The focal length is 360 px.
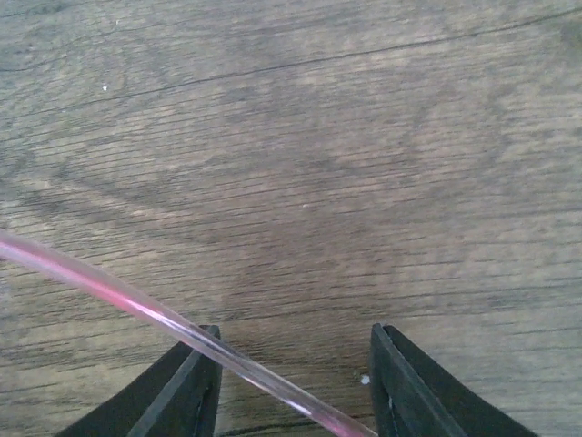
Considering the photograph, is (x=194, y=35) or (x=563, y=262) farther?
(x=194, y=35)

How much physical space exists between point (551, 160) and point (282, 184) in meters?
0.082

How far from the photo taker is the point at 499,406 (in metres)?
0.094

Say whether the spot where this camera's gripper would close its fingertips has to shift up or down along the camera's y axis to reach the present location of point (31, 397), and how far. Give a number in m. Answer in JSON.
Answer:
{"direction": "down", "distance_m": 0.020}

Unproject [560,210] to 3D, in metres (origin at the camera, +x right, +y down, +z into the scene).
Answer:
(0.079, -0.002, 0.103)

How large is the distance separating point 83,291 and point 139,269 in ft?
0.064

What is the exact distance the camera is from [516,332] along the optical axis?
0.097m

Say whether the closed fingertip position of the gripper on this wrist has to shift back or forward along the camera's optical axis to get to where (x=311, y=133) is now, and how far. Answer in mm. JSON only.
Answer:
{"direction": "forward", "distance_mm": 20}

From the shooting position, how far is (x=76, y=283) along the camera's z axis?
0.112 metres

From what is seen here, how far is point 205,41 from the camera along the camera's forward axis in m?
0.127

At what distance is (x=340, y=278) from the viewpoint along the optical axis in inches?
4.13

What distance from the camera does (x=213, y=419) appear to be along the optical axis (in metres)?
0.089

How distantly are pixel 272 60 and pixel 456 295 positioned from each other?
9.6 cm

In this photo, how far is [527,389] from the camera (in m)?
0.094

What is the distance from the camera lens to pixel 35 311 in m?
0.112

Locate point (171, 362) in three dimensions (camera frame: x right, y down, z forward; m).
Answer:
(-0.024, 0.029, 0.071)

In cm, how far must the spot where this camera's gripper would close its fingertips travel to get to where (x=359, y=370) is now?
2.0

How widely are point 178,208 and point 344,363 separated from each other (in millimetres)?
69

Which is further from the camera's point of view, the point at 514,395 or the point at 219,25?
the point at 219,25

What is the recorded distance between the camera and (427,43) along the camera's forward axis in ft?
0.387

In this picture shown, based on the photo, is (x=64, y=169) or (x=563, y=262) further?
(x=64, y=169)

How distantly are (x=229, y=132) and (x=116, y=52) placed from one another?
0.056 meters

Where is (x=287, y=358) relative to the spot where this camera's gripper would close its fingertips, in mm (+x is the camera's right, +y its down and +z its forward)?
(-2, 6, 6)

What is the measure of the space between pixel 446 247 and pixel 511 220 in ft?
0.068

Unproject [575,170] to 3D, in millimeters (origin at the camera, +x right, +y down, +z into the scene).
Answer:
(85, -14, 104)
